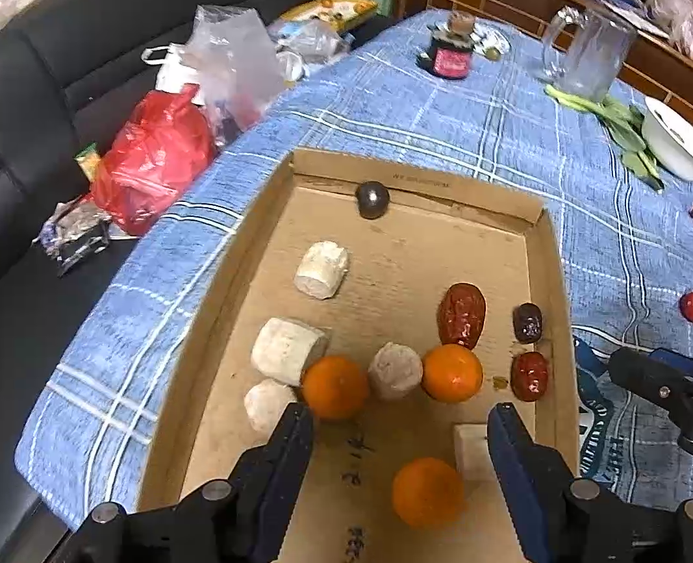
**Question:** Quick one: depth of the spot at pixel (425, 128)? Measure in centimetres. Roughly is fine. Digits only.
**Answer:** 36

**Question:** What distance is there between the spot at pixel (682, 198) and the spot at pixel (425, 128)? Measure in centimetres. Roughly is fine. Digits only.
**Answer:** 35

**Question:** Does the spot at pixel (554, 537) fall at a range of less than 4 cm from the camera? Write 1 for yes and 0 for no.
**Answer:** 0

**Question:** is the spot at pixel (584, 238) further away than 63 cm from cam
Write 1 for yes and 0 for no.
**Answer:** 0

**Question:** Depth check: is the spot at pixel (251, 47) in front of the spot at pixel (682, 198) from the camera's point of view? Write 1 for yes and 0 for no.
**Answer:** 0

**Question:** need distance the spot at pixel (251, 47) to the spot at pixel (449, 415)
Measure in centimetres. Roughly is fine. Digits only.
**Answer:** 74

